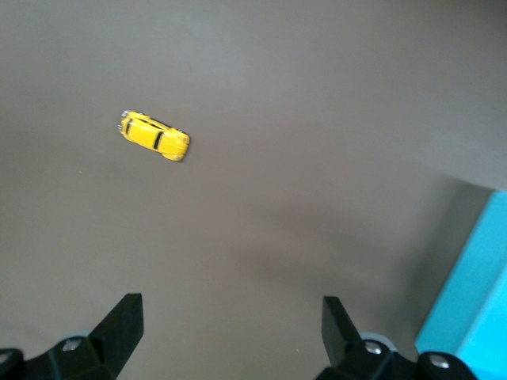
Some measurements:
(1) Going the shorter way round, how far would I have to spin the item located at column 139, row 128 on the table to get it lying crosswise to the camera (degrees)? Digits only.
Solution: 29
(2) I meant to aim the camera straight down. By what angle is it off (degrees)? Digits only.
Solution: 13
